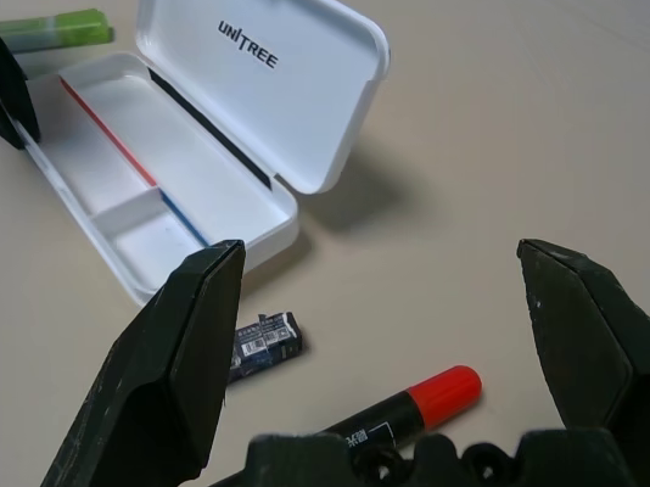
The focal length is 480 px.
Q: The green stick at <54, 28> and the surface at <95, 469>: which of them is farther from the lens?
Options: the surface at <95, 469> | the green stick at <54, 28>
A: the green stick at <54, 28>
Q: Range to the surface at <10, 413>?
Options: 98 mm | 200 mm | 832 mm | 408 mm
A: 200 mm
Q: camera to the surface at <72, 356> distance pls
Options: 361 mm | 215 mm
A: 215 mm
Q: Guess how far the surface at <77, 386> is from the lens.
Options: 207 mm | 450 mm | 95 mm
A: 207 mm
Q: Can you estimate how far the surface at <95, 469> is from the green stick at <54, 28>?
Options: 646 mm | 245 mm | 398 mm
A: 398 mm
